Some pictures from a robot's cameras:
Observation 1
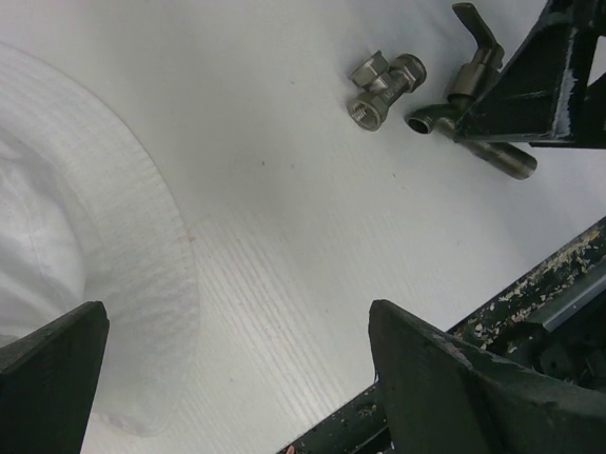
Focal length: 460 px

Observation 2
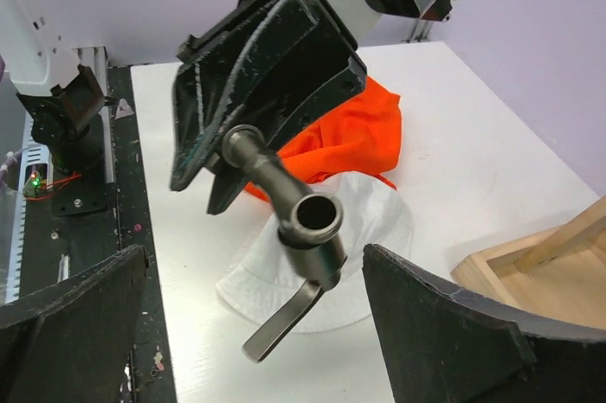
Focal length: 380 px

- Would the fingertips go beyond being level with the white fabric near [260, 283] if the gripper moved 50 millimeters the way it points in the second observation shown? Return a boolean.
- false
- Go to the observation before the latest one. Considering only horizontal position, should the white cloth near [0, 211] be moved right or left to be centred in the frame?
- right
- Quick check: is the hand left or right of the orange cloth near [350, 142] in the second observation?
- left
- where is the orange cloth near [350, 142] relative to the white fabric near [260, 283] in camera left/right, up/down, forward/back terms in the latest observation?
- 132 millimeters right, 182 millimeters up, 122 millimeters forward
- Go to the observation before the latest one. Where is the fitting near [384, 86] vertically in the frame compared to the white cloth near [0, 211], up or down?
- up
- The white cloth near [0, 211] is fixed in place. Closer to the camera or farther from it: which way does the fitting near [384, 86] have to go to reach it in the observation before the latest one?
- closer
